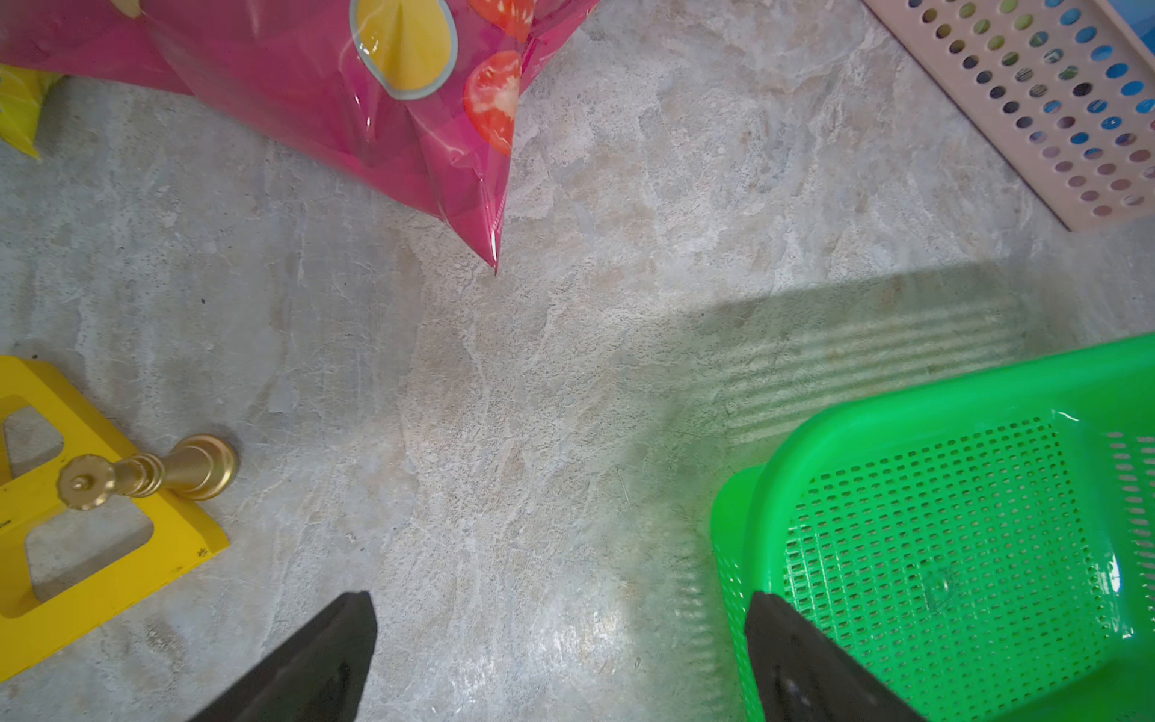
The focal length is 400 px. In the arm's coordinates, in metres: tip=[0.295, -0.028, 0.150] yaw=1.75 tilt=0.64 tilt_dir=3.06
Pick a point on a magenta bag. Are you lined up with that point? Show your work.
Magenta bag: pixel (274, 61)
Going straight down, the gripper lands at: (520, 506)
Error right in the picture ~ -0.102 m
Error up in the picture ~ 0.172 m
Picture right, in the arm's axes = (cos(yaw), sin(yaw)) = (cos(1.75), sin(1.75)) = (-0.178, 0.984)
Picture up, in the arm's axes = (-sin(yaw), cos(yaw)) = (-0.984, -0.178)
Move = error right * picture right + error up * picture up = -0.102 * (-0.178, 0.984) + 0.172 * (-0.984, -0.178) = (-0.151, -0.131) m
Goal = tip + move = (0.295, -0.028) + (-0.151, -0.131) = (0.144, -0.159) m
Distance to move = sqrt((-0.151)**2 + (-0.131)**2) = 0.200 m
Lined up (within 0.02 m)? 0.200 >= 0.02, so no
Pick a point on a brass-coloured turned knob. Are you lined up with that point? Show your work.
Brass-coloured turned knob: pixel (194, 472)
Going straight down, the gripper lands at: (520, 506)
Error right in the picture ~ -0.152 m
Error up in the picture ~ 0.023 m
Picture right, in the arm's axes = (cos(yaw), sin(yaw)) = (cos(1.75), sin(1.75)) = (-0.178, 0.984)
Picture up, in the arm's axes = (-sin(yaw), cos(yaw)) = (-0.984, -0.178)
Move = error right * picture right + error up * picture up = -0.152 * (-0.178, 0.984) + 0.023 * (-0.984, -0.178) = (0.004, -0.154) m
Goal = tip + move = (0.295, -0.028) + (0.004, -0.154) = (0.299, -0.182) m
Distance to move = sqrt(0.004**2 + (-0.154)**2) = 0.154 m
Lined up (within 0.02 m)? 0.154 >= 0.02, so no
